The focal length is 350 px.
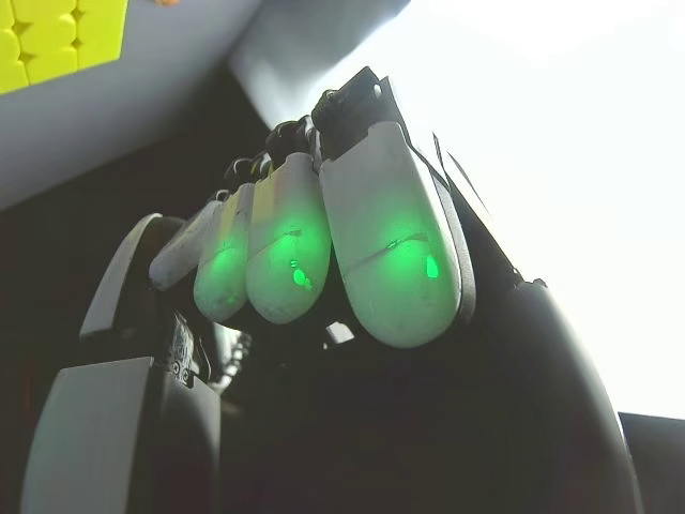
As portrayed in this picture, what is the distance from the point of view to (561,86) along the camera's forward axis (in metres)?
0.370

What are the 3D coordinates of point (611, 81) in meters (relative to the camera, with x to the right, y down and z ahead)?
(0.250, -0.196, 0.355)

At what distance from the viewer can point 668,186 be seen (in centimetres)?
35.9

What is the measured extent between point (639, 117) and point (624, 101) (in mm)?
22

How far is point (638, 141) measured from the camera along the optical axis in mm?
360

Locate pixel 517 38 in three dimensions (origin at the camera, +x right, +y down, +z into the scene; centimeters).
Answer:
(16.0, -25.0, 37.0)

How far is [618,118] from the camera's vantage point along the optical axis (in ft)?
1.187

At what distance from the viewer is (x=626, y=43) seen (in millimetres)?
341

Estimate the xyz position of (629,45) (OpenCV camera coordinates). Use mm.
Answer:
(260, -226, 340)

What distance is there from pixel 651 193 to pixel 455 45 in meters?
0.266

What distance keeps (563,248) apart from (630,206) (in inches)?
3.12

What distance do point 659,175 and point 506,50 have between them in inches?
8.12

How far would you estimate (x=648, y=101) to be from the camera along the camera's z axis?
34.7cm

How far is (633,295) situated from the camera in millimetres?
402

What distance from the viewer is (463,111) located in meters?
0.416

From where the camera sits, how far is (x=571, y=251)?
418 millimetres

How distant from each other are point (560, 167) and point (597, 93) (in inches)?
3.10

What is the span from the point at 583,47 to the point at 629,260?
232mm
